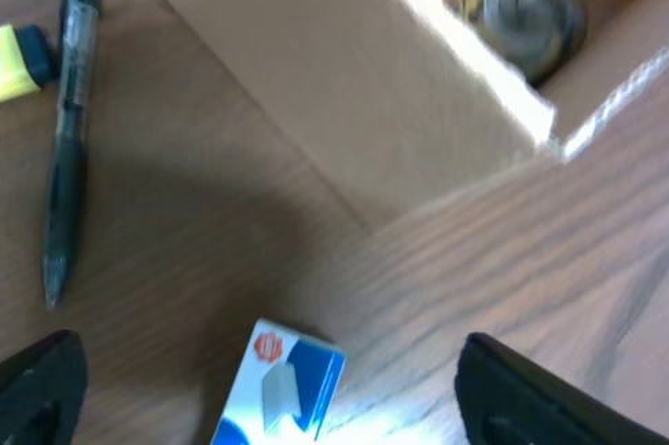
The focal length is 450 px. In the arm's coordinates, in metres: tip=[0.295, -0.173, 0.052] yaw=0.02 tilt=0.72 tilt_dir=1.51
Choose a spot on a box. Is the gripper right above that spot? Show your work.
Box: pixel (290, 363)
Where the gripper would land: (255, 343)
Offset right in the picture ≈ 0.011 m
Offset up in the picture ≈ -0.005 m
Picture right, in the arm's axes = (cos(yaw), sin(yaw)) = (cos(0.02), sin(0.02)) = (1.000, 0.020)
Picture up, in the arm's axes = (-sin(yaw), cos(yaw)) = (-0.020, 1.000)
Move = offset right * picture right + offset up * picture up = 0.011 * (1.000, 0.020) + (-0.005) * (-0.020, 1.000) = (0.011, -0.005) m
Goal = tip + move = (0.295, -0.173) + (0.011, -0.005) = (0.306, -0.178) m
Distance to move = sqrt(0.011^2 + (-0.005)^2) = 0.012 m
Lined up (within 0.02 m)? 0.012 < 0.02, so yes
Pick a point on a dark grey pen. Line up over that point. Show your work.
Dark grey pen: pixel (80, 4)
Where the gripper would land: (255, 343)
Offset right in the picture ≈ -0.070 m
Offset up in the picture ≈ 0.124 m
Picture right, in the arm's axes = (cos(yaw), sin(yaw)) = (cos(0.02), sin(0.02)) = (1.000, 0.020)
Picture up, in the arm's axes = (-sin(yaw), cos(yaw)) = (-0.020, 1.000)
Move = offset right * picture right + offset up * picture up = -0.070 * (1.000, 0.020) + 0.124 * (-0.020, 1.000) = (-0.072, 0.123) m
Goal = tip + move = (0.295, -0.173) + (-0.072, 0.123) = (0.223, -0.050) m
Distance to move = sqrt((-0.072)^2 + 0.123^2) = 0.143 m
Lined up already (within 0.02 m)? 0.143 >= 0.02, so no
